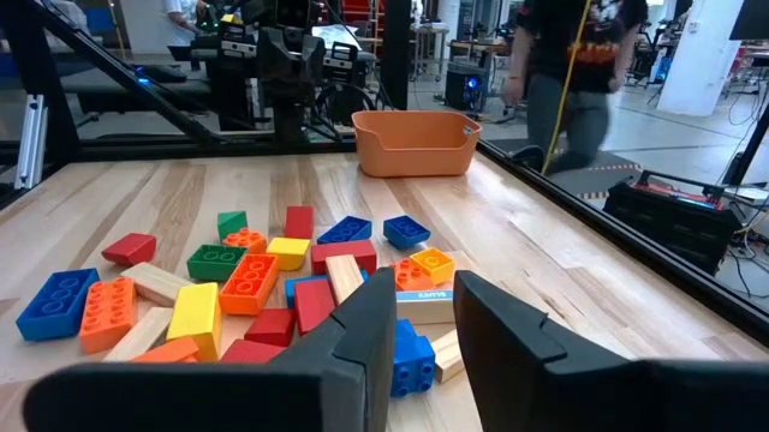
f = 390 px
Which side edge of the image, right or left, would the green block near x=212, y=263 reach if pushed sideways along the longest route out?
=> right
Which half of the frame is the worse place to drop a tool that must not touch the orange block near x=111, y=300, left or right?
=> left
